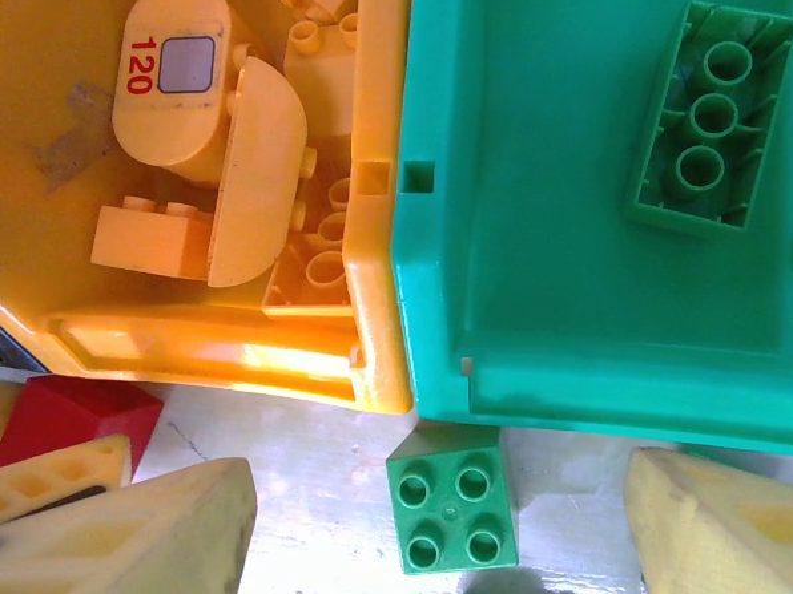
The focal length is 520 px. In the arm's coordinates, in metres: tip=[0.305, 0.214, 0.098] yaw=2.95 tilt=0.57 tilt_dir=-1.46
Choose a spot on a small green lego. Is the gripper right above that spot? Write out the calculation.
Small green lego: pixel (450, 491)
Where the gripper would land: (473, 427)
Gap right in the image ≈ -0.006 m
Gap up in the image ≈ -0.016 m
Image right, in the arm's axes = (cos(yaw), sin(yaw)) = (cos(2.95), sin(2.95)) = (-0.982, 0.190)
Image up, in the arm's axes = (-sin(yaw), cos(yaw)) = (-0.190, -0.982)
Move = gap right · image right + gap up · image up = -0.006 · (-0.982, 0.190) + (-0.016) · (-0.190, -0.982) = (0.009, 0.015) m
Target = tip + move = (0.305, 0.214) + (0.009, 0.015) = (0.314, 0.229) m
Distance to move = √(0.009² + 0.015²) = 0.017 m
Lined up (within 0.02 m)? 0.017 < 0.02, so yes
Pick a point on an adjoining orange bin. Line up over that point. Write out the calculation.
Adjoining orange bin: pixel (93, 320)
Where the gripper would land: (473, 427)
Gap right in the image ≈ -0.110 m
Gap up in the image ≈ 0.033 m
Image right, in the arm's axes = (cos(yaw), sin(yaw)) = (cos(2.95), sin(2.95)) = (-0.982, 0.190)
Image up, in the arm's axes = (-sin(yaw), cos(yaw)) = (-0.190, -0.982)
Move = gap right · image right + gap up · image up = -0.110 · (-0.982, 0.190) + 0.033 · (-0.190, -0.982) = (0.102, -0.053) m
Target = tip + move = (0.305, 0.214) + (0.102, -0.053) = (0.407, 0.161) m
Distance to move = √(0.102² + (-0.053)²) = 0.115 m
Already lined up (within 0.02 m)? 0.115 ≥ 0.02, so no
